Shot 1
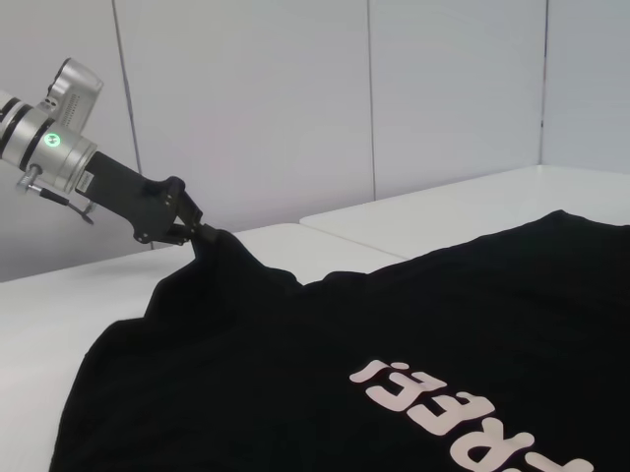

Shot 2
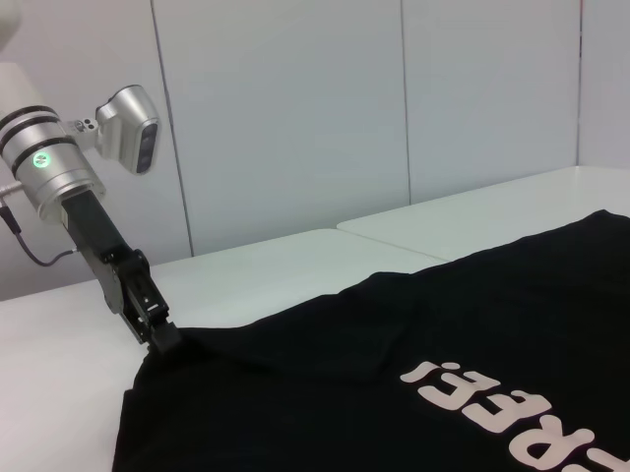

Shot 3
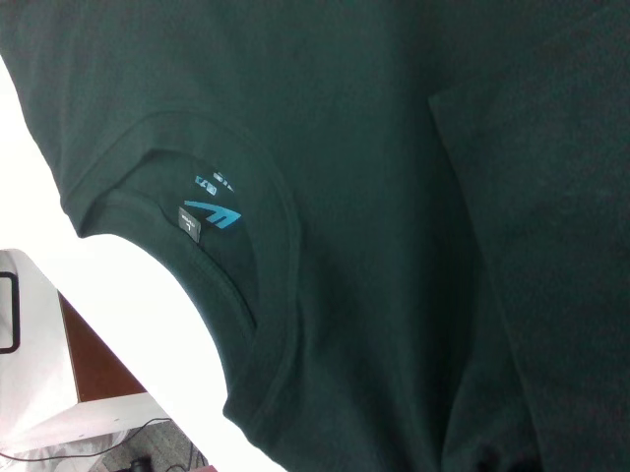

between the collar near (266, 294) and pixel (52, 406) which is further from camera Seen from the camera, of the collar near (266, 294) and pixel (52, 406) the further one is pixel (52, 406).
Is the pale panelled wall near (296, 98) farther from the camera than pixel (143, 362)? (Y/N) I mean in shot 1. Y.
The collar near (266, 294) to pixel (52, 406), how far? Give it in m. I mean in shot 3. The distance of the collar near (266, 294) from pixel (52, 406) is about 0.812 meters.
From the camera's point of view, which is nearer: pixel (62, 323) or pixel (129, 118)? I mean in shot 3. Of the two, pixel (62, 323) and pixel (129, 118), the one nearest the camera is pixel (129, 118).
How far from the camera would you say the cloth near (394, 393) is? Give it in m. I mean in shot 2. Looking through the camera, the cloth near (394, 393) is about 0.423 meters away.
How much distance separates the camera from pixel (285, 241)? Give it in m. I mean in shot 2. In camera coordinates, pixel (285, 241) has a depth of 0.883 meters.
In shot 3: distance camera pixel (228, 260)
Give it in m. The z-distance from the camera to pixel (228, 260) is 0.304 meters.
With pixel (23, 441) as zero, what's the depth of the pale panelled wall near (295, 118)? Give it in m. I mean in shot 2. Behind pixel (23, 441), at a greater camera distance, sits the pale panelled wall near (295, 118), by 0.509 meters.
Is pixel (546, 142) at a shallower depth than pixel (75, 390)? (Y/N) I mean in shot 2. N.
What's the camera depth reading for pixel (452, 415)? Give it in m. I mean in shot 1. In camera coordinates, pixel (452, 415) has a depth of 0.387 meters.
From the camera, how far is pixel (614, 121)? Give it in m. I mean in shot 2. Relative to the camera, pixel (614, 121) sits at a depth of 1.126 meters.
